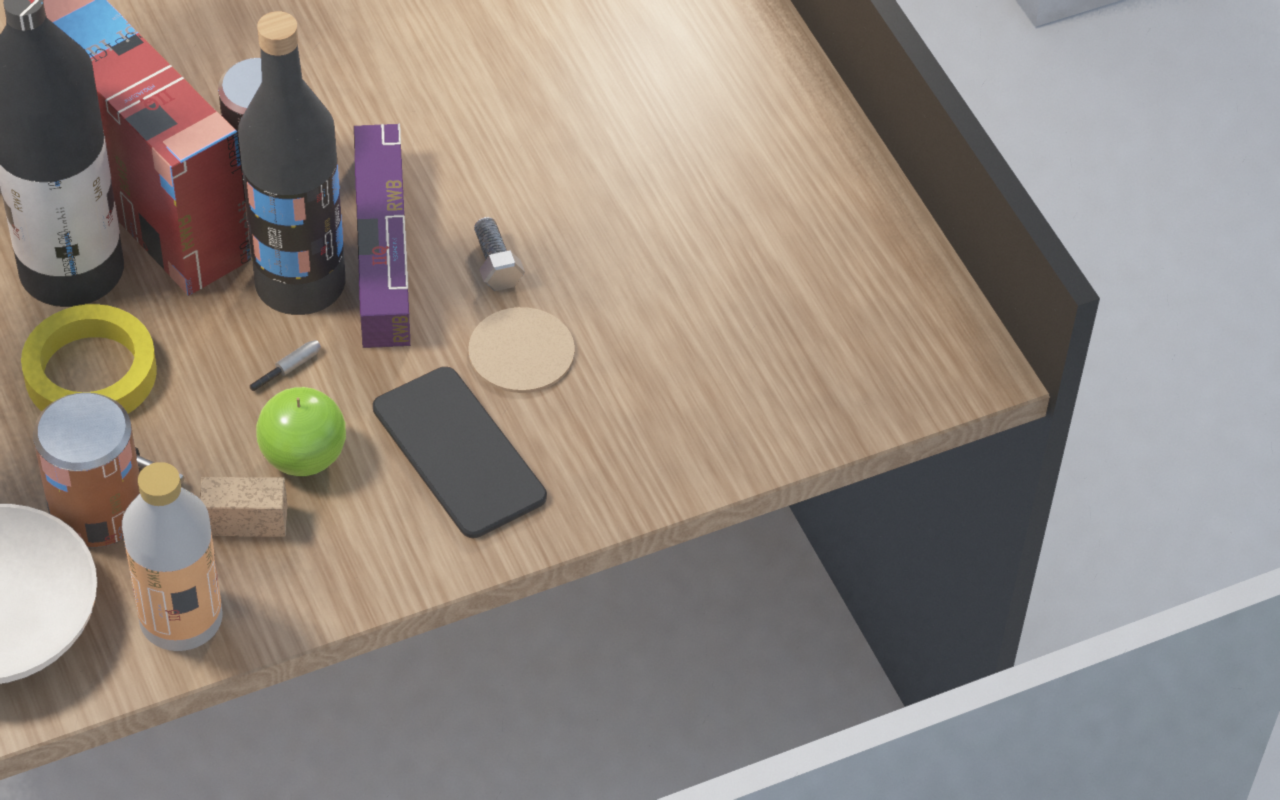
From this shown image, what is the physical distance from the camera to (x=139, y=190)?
2.504m

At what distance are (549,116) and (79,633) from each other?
0.668 m

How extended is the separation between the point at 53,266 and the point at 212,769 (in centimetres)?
71.5

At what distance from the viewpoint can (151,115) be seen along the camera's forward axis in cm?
244.8

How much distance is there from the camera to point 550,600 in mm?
3157

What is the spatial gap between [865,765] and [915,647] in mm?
904

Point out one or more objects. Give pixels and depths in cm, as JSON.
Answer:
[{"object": "box", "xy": [162, 150], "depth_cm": 242.5}]

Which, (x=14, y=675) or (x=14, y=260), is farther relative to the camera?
(x=14, y=260)

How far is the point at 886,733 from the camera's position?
209.8 centimetres

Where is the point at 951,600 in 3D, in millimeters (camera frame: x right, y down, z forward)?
(293, 188, 2869)

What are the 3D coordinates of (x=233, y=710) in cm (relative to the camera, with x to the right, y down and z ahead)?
(-40.8, 31.2, 306.4)

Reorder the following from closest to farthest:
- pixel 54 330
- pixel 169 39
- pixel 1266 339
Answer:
pixel 54 330 < pixel 169 39 < pixel 1266 339

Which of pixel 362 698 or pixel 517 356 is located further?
pixel 362 698

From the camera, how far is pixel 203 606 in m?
2.298

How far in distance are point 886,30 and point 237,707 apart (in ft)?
3.269

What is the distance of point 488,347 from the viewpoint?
8.244ft

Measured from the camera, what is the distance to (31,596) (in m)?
2.349

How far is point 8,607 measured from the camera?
2343 millimetres
